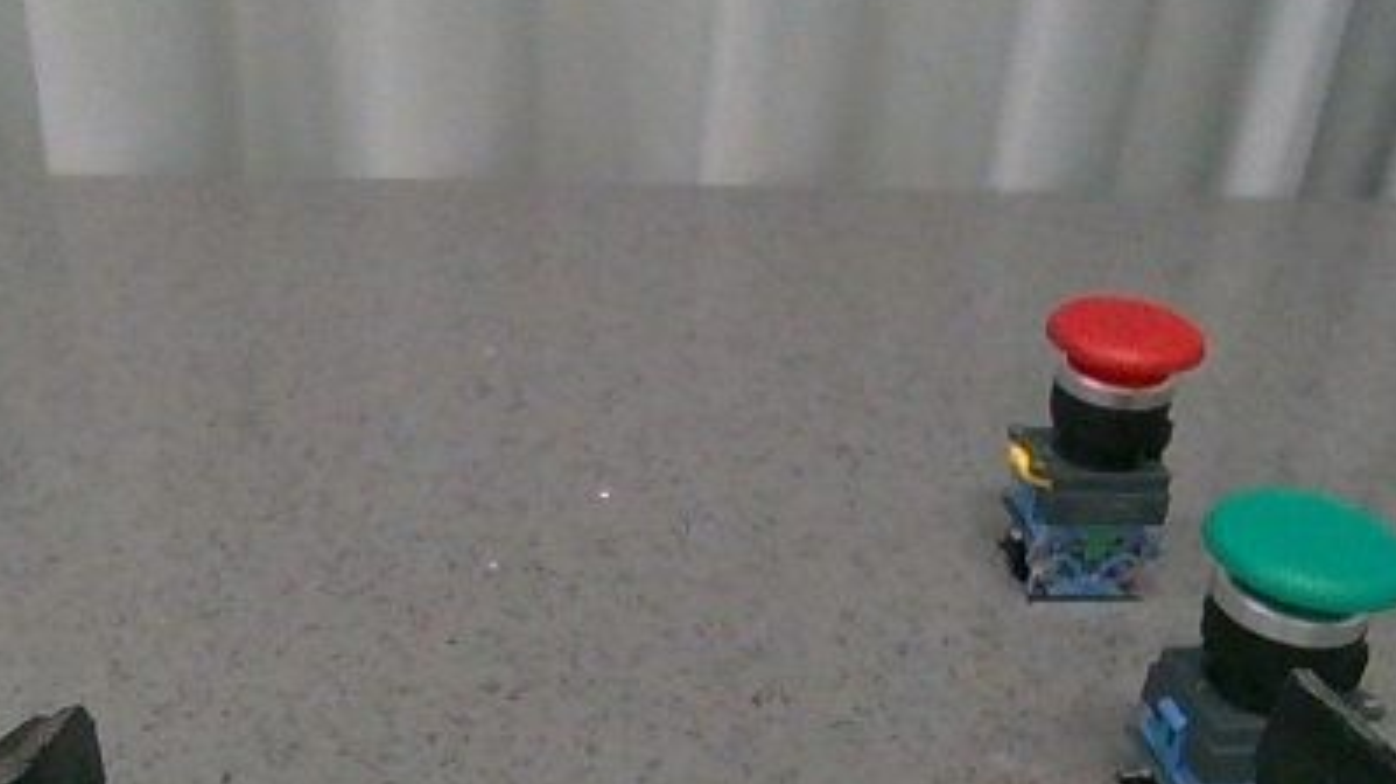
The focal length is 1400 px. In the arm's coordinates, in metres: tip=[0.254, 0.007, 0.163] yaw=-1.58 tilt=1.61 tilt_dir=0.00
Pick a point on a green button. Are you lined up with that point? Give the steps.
Green button: at (1310, 551)
Going straight down, the gripper lands: below the picture
Error right in the picture ≈ 0.144 m
Error up in the picture ≈ 0.147 m
Picture right, in the arm's axes = (cos(yaw), sin(yaw)) = (cos(-1.58), sin(-1.58)) = (-0.009, -1.000)
Picture up, in the arm's axes = (-sin(yaw), cos(yaw)) = (1.000, -0.009)
Move = error right × picture right + error up × picture up = 0.144 × (-0.009, -1.000) + 0.147 × (1.000, -0.009) = (0.146, -0.145) m
Goal = tip + move = (0.254, 0.007) + (0.146, -0.145) = (0.400, -0.138) m
Length of the move = √(0.146² + (-0.145)²) = 0.206 m
Lined up (within 0.02 m)? 0.206 ≥ 0.02, so no
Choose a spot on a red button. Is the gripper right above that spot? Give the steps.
Red button: at (1124, 341)
Going straight down, the gripper lands: below the picture
Error right in the picture ≈ 0.141 m
Error up in the picture ≈ 0.239 m
Picture right, in the arm's axes = (cos(yaw), sin(yaw)) = (cos(-1.58), sin(-1.58)) = (-0.009, -1.000)
Picture up, in the arm's axes = (-sin(yaw), cos(yaw)) = (1.000, -0.009)
Move = error right × picture right + error up × picture up = 0.141 × (-0.009, -1.000) + 0.239 × (1.000, -0.009) = (0.238, -0.143) m
Goal = tip + move = (0.254, 0.007) + (0.238, -0.143) = (0.492, -0.136) m
Length of the move = √(0.238² + (-0.143)²) = 0.278 m
Lined up (within 0.02 m)? 0.278 ≥ 0.02, so no
